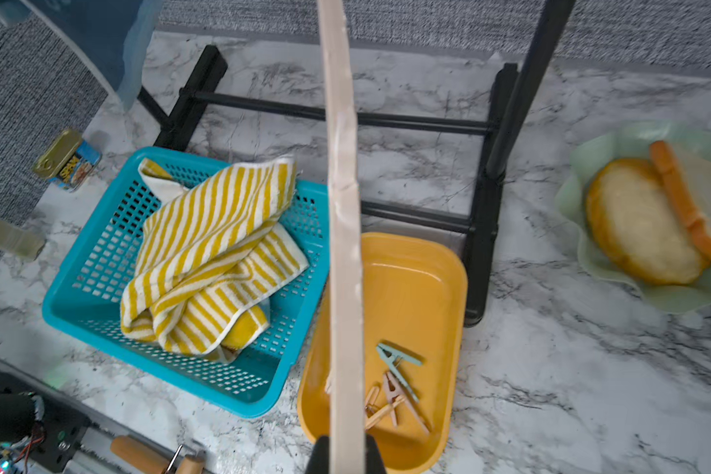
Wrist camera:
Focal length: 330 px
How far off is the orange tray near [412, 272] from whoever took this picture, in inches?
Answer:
18.0
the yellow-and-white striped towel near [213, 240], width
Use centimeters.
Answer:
22.4
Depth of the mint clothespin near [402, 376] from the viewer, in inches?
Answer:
16.1
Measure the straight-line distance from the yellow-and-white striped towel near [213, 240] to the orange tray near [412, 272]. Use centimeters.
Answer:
26.2
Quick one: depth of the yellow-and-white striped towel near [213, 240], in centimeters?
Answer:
39.5
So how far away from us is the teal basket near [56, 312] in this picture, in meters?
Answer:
0.427
